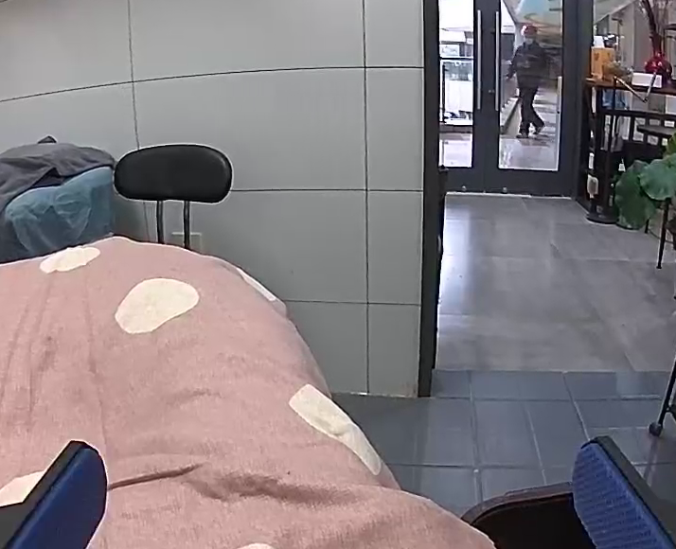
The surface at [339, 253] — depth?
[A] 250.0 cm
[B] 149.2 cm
[B]

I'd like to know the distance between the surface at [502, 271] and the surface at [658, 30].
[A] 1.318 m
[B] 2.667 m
[B]

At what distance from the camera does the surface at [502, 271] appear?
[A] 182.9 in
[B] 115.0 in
[B]

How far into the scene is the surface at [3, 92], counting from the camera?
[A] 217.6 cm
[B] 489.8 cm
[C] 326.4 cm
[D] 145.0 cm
[D]

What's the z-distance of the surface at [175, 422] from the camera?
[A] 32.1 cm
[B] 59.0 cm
[A]

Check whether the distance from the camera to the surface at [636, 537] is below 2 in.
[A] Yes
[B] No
[B]

